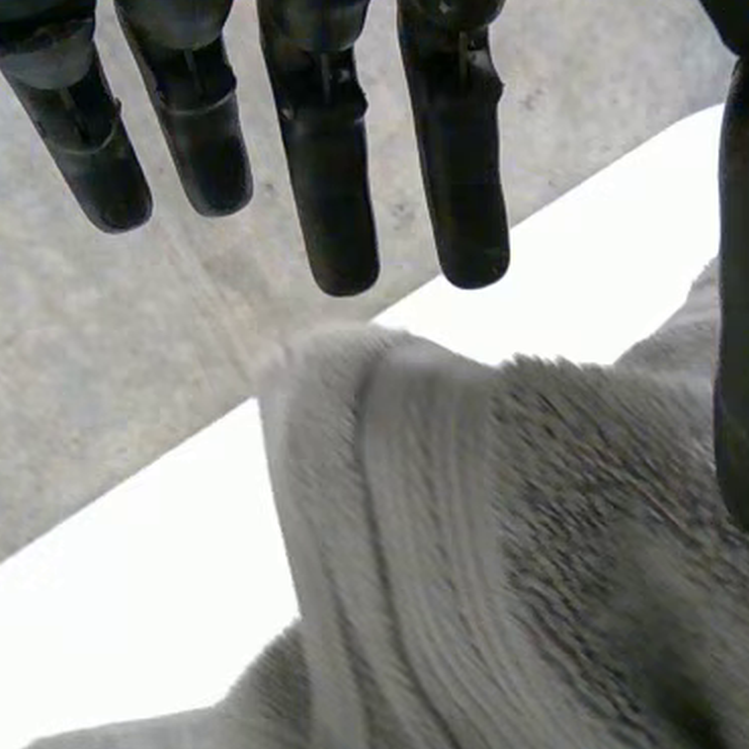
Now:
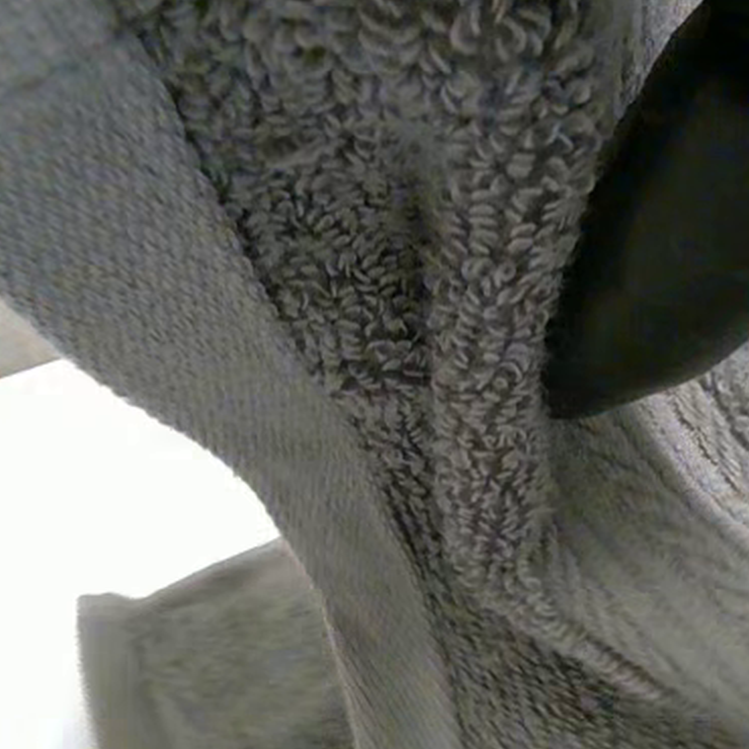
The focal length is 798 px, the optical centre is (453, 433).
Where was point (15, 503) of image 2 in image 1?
out of view
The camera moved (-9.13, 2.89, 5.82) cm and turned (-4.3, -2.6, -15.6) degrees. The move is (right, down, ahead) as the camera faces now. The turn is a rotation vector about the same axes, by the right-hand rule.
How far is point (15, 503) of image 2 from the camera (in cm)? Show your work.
Same point in image 1: out of view, so can't triangulate
Depth by eye ~ 35.5 cm
